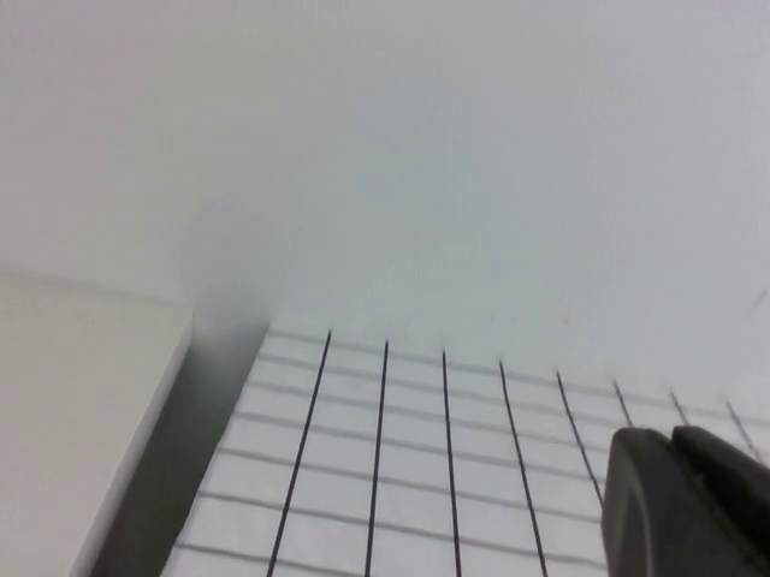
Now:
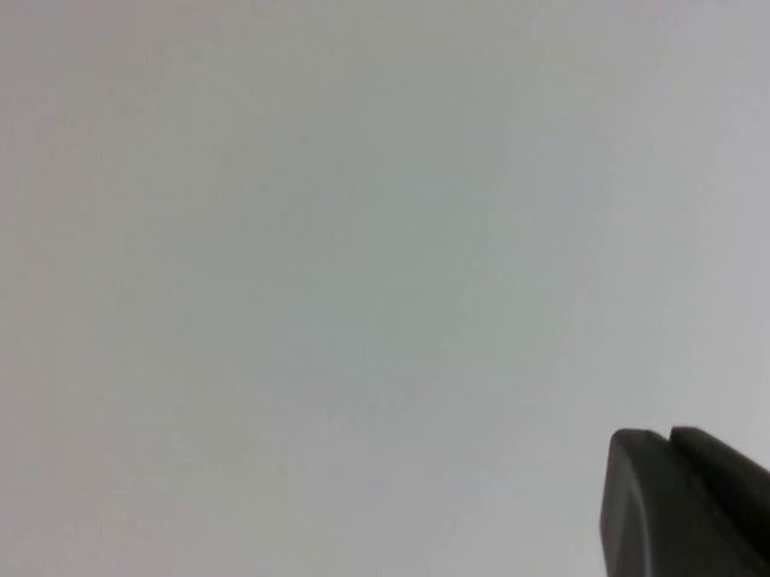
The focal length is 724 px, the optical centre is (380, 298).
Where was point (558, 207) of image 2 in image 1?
out of view
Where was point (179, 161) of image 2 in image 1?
out of view
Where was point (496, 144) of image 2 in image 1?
out of view
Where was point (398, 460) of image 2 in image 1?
out of view
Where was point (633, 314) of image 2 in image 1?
out of view
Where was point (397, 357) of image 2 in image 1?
out of view
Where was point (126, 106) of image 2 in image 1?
out of view
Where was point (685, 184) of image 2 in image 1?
out of view
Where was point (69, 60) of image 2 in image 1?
out of view
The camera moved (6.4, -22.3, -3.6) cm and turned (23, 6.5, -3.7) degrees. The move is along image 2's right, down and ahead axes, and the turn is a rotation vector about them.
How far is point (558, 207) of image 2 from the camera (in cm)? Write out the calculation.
Same point in image 1: out of view, so can't triangulate
Estimated depth ~ 37.9 cm
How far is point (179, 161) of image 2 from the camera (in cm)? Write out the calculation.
Same point in image 1: out of view, so can't triangulate
Estimated depth ~ 36.9 cm
